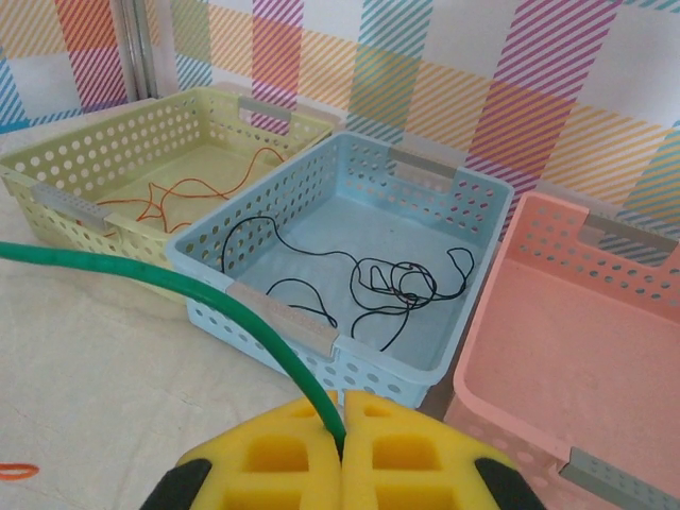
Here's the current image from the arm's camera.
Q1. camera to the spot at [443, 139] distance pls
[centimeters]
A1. 51.8 cm

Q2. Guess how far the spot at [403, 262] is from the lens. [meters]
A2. 0.434 m

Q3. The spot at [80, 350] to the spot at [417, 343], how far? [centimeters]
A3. 26.9 cm

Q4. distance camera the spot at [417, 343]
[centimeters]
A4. 35.7 cm

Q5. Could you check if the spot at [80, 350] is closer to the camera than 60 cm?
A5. yes

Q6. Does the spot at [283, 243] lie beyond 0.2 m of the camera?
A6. yes

